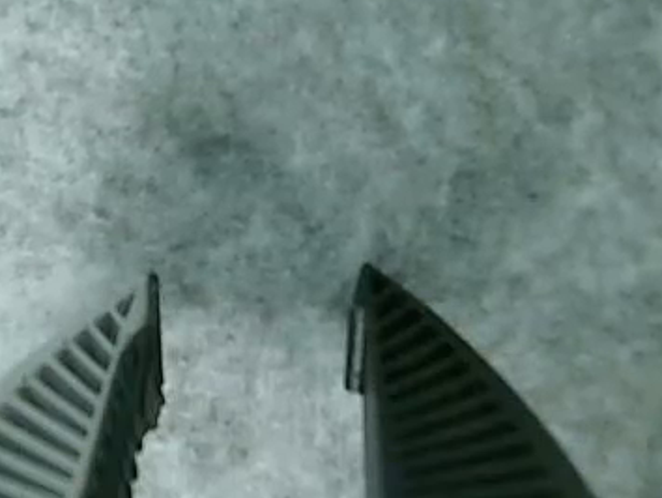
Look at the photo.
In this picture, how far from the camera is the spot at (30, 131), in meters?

About 0.111 metres.

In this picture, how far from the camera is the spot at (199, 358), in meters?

About 0.127 metres.

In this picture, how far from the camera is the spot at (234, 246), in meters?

About 0.121 metres.

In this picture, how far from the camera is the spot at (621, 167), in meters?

About 0.122 metres.

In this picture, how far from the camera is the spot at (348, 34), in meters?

About 0.112 metres.

